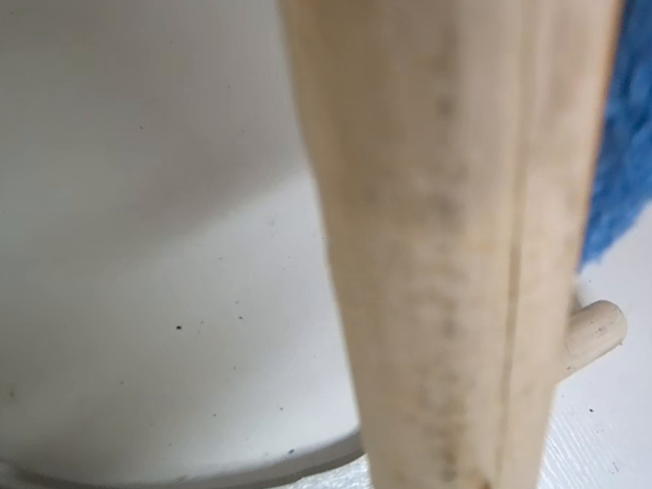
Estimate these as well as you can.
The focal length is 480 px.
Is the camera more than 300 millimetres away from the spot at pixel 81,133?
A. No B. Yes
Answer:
A.
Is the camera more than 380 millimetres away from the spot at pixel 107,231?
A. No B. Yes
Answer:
A.
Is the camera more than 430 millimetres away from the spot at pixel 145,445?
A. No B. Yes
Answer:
A.
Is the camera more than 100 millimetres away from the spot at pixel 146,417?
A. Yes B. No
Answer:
A.
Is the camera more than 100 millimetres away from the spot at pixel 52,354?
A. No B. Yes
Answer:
B.
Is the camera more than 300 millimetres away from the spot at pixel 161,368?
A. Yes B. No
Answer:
B.
